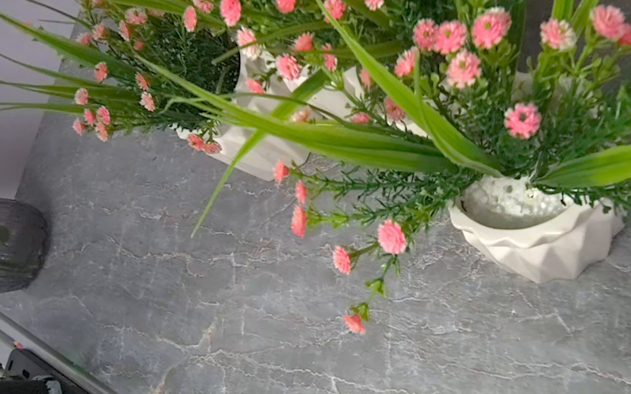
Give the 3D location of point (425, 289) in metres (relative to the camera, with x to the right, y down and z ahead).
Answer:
(0.075, 0.058, 0.292)

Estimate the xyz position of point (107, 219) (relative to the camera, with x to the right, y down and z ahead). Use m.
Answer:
(-0.211, 0.027, 0.549)

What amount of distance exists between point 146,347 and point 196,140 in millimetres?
233

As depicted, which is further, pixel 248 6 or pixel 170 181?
pixel 170 181

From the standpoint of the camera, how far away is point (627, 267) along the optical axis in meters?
0.218

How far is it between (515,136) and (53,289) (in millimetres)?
572

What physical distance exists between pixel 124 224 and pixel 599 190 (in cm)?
48.2

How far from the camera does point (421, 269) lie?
0.298 metres

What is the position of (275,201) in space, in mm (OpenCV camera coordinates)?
(-28, 5, 400)

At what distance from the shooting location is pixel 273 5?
20.1 centimetres

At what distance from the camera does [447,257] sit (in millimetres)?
289

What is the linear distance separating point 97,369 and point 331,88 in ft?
1.411

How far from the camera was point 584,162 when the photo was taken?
5.27 inches

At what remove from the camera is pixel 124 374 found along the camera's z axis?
18.25 inches

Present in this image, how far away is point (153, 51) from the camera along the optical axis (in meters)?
0.308

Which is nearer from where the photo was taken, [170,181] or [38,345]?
[170,181]

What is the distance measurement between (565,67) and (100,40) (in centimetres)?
26.5

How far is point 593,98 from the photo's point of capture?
0.444ft

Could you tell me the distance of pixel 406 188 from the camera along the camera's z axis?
0.183m

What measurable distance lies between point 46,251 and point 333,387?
43.3 centimetres

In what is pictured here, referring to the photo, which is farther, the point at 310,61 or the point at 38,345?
the point at 38,345

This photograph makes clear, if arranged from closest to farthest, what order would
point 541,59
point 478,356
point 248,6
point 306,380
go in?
1. point 541,59
2. point 248,6
3. point 478,356
4. point 306,380

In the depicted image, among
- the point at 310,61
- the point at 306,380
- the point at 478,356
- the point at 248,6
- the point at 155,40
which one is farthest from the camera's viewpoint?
the point at 306,380
